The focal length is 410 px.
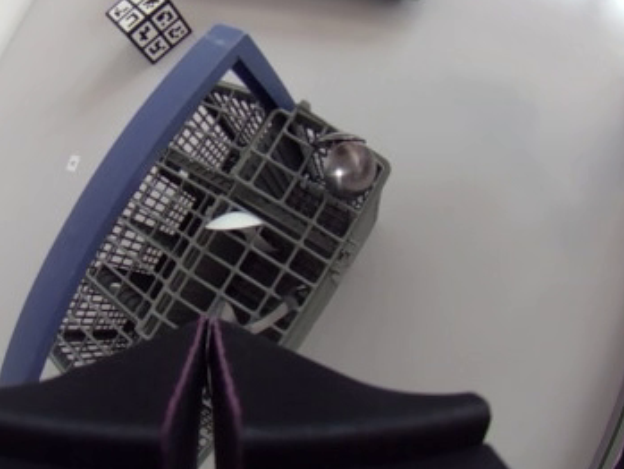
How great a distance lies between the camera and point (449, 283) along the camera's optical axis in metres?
0.32

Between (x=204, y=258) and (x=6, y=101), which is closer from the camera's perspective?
(x=204, y=258)

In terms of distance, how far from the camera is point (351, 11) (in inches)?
14.91

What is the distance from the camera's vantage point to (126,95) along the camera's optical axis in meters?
0.40

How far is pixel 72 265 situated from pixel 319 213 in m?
0.13

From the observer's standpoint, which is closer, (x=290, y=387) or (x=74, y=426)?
(x=74, y=426)

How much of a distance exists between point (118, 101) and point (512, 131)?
16.10 inches

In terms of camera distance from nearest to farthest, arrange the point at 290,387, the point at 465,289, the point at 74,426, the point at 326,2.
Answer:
the point at 74,426
the point at 290,387
the point at 465,289
the point at 326,2

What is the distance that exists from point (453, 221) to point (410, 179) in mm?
50

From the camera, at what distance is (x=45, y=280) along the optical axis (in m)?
0.13

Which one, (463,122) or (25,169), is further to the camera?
(25,169)

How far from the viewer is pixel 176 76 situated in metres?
0.14

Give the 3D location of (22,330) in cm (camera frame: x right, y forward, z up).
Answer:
(-11.0, 12.5, -3.9)

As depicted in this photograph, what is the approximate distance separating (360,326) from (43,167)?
0.39 meters

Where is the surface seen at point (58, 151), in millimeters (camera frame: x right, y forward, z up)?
(-291, 398, 99)

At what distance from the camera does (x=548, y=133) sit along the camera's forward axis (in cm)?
33.0

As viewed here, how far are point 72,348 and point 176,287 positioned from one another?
0.293 feet

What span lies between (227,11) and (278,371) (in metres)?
0.44

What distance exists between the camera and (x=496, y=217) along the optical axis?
0.32 meters

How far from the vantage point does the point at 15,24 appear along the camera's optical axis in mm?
471

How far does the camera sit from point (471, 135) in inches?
13.36

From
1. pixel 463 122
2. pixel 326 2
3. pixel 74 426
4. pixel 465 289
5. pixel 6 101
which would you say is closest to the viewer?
pixel 74 426

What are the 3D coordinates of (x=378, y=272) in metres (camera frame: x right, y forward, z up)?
(0.055, 0.328, -0.031)
